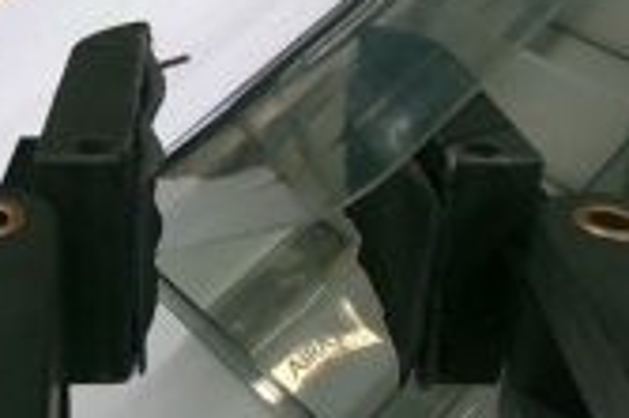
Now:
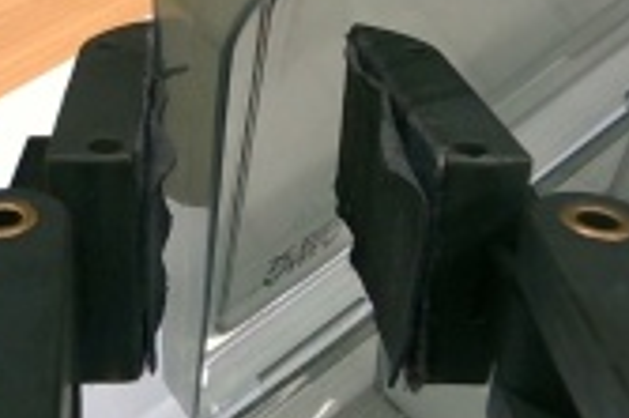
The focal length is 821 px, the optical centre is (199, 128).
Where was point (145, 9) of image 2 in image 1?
out of view
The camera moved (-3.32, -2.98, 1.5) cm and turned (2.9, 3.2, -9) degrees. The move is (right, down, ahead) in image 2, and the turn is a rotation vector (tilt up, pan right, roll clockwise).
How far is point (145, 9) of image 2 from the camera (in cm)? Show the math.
Match in image 1: out of view, so can't triangulate
Depth by eye ≈ 36.4 cm
